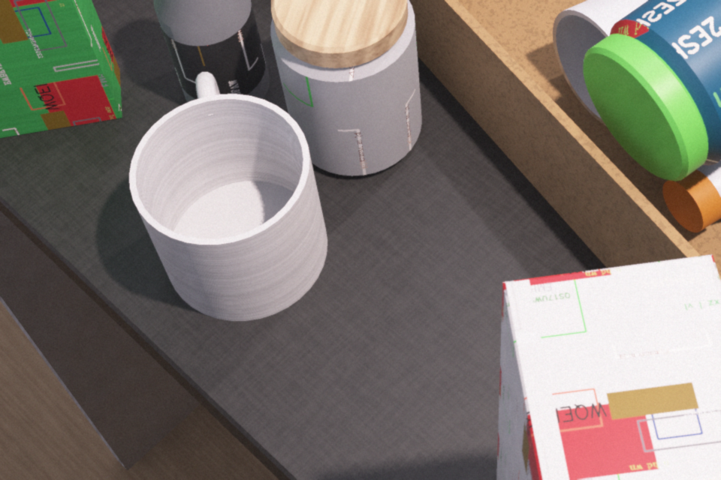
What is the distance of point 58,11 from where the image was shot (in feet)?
2.008

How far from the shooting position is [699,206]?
58.7 centimetres

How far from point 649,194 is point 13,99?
0.350 meters

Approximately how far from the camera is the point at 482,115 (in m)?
0.656

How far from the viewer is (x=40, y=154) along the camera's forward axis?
0.684 meters

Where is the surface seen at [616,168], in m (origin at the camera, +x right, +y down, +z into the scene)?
(0.119, -0.033, 0.556)

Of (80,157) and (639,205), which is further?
(80,157)

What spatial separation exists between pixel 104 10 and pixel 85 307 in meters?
0.434

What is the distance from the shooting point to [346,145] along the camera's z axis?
62.6 centimetres

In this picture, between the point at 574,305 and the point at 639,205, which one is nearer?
the point at 574,305

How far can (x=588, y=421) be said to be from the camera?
0.348m

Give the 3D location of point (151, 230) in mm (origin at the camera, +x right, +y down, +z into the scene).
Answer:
(-99, -4, 568)

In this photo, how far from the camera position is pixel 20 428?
1404 millimetres

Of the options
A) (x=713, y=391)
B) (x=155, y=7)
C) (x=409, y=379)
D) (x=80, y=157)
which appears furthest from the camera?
(x=80, y=157)

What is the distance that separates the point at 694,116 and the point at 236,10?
0.792ft

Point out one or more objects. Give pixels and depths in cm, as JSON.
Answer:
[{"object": "mug", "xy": [230, 193], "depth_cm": 65.4}]

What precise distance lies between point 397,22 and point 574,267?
6.15 inches

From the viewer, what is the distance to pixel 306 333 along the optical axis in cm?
61.0
